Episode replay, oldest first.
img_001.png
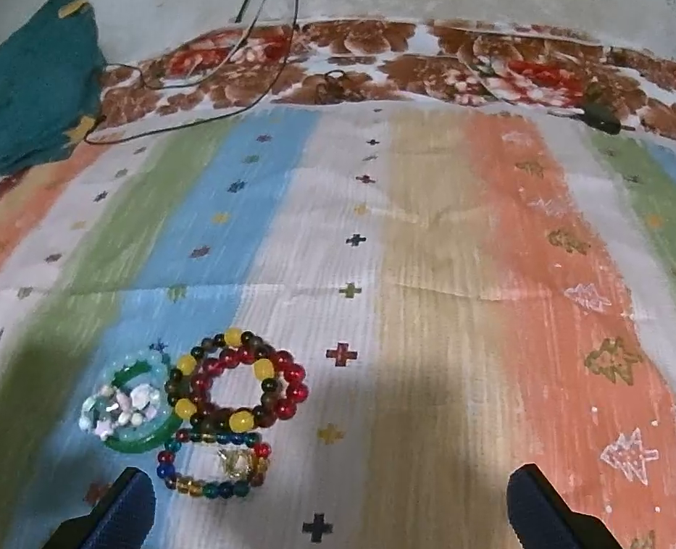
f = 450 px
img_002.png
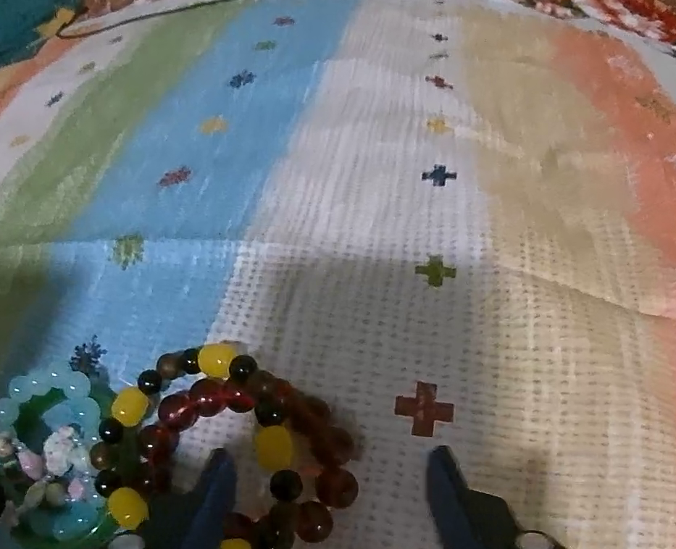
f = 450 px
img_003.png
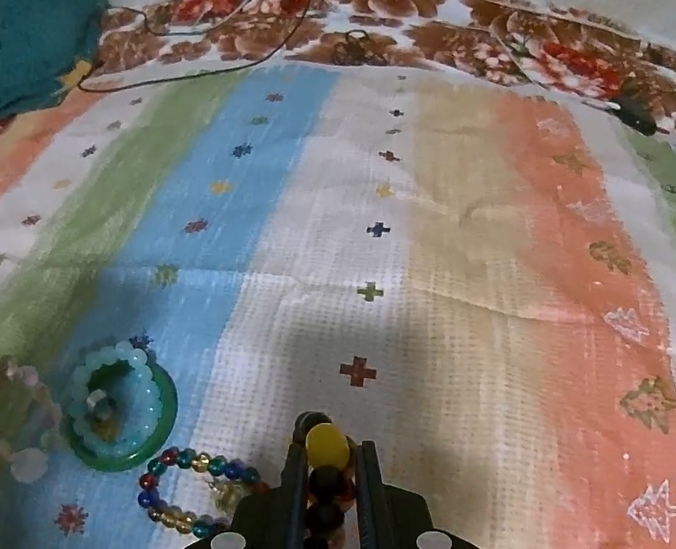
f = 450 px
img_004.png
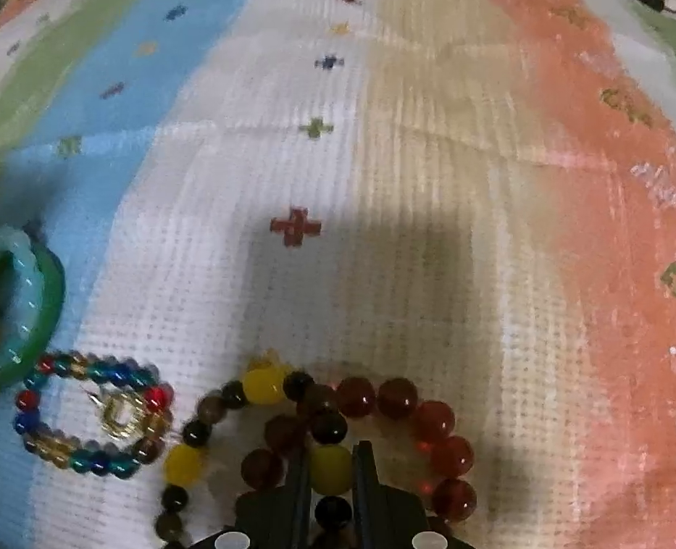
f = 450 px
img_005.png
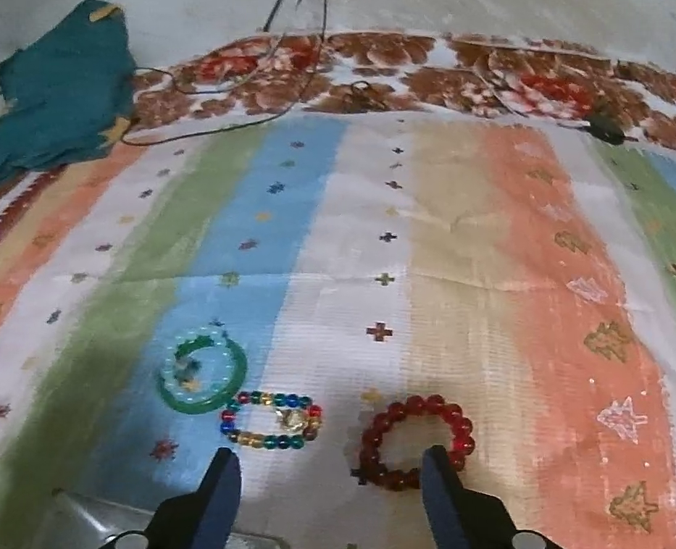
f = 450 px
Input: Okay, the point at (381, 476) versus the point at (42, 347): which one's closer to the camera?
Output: point at (381, 476)
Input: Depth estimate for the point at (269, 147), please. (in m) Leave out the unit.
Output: 0.629
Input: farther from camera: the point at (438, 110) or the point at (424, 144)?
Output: point at (438, 110)
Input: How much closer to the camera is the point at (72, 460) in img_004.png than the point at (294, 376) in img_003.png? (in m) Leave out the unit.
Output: 0.114
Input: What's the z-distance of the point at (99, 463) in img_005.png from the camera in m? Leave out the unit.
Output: 0.265
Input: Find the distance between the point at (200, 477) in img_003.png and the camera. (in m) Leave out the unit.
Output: 0.202
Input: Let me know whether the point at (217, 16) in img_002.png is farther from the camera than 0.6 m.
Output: no
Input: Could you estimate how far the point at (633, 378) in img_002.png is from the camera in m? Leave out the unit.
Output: 0.144
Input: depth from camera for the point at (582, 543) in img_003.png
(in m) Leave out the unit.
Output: 0.172
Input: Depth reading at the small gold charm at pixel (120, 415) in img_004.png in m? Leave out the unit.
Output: 0.138
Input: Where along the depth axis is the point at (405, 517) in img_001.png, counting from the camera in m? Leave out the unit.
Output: 0.201
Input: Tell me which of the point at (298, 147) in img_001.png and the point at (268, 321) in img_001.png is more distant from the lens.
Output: point at (298, 147) in img_001.png
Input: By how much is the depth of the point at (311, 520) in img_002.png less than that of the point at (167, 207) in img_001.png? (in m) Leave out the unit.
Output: 0.343
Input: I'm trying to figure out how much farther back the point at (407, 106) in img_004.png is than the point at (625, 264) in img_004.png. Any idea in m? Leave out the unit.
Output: 0.047
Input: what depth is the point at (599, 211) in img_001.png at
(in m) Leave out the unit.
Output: 0.403
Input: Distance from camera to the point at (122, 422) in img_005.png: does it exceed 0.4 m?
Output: no
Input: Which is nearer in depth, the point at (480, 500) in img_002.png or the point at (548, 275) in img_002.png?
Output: point at (480, 500) in img_002.png
